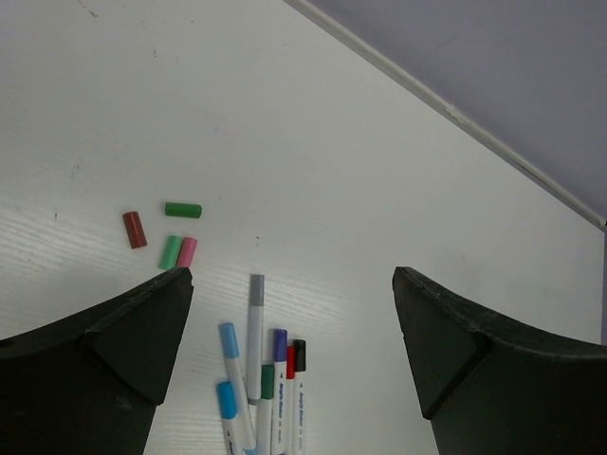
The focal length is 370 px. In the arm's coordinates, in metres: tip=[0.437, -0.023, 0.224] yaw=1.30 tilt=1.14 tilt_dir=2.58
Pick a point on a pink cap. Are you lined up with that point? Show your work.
Pink cap: at (188, 245)
Where the gripper would land if lowered vertically: (177, 286)
Gap right in the picture ≈ 0.007 m
Gap up in the picture ≈ 0.035 m
Picture right, in the arm's axes = (cos(yaw), sin(yaw)) = (cos(1.30), sin(1.30)) = (0.267, 0.964)
Picture up, in the arm's axes = (-sin(yaw), cos(yaw)) = (-0.964, 0.267)
Move = gap right · picture right + gap up · picture up = 0.007 · (0.267, 0.964) + 0.035 · (-0.964, 0.267) = (-0.032, 0.016) m
New position = tip + move = (0.437, -0.023) + (-0.032, 0.016) = (0.405, -0.007) m
Length of the move = √((-0.032)² + 0.016²) = 0.036 m
Lined up (within 0.02 m)? 0.036 ≥ 0.02, so no
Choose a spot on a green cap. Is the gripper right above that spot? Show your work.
Green cap: at (268, 369)
Where the gripper would land if lowered vertically: (177, 286)
Gap right in the picture ≈ 0.088 m
Gap up in the picture ≈ -0.078 m
Picture right, in the arm's axes = (cos(yaw), sin(yaw)) = (cos(1.30), sin(1.30)) = (0.267, 0.964)
Picture up, in the arm's axes = (-sin(yaw), cos(yaw)) = (-0.964, 0.267)
Move = gap right · picture right + gap up · picture up = 0.088 · (0.267, 0.964) + (-0.078) · (-0.964, 0.267) = (0.099, 0.064) m
New position = tip + move = (0.437, -0.023) + (0.099, 0.064) = (0.536, 0.041) m
Length of the move = √(0.099² + 0.064²) = 0.118 m
Lined up (within 0.02 m)? 0.118 ≥ 0.02, so no
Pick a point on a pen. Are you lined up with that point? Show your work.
Pen: at (226, 329)
Where the gripper would land if lowered vertically: (177, 286)
Gap right in the picture ≈ 0.044 m
Gap up in the picture ≈ -0.039 m
Picture right, in the arm's axes = (cos(yaw), sin(yaw)) = (cos(1.30), sin(1.30)) = (0.267, 0.964)
Picture up, in the arm's axes = (-sin(yaw), cos(yaw)) = (-0.964, 0.267)
Move = gap right · picture right + gap up · picture up = 0.044 · (0.267, 0.964) + (-0.039) · (-0.964, 0.267) = (0.049, 0.032) m
New position = tip + move = (0.437, -0.023) + (0.049, 0.032) = (0.486, 0.009) m
Length of the move = √(0.049² + 0.032²) = 0.059 m
Lined up (within 0.02 m)? 0.059 ≥ 0.02, so no
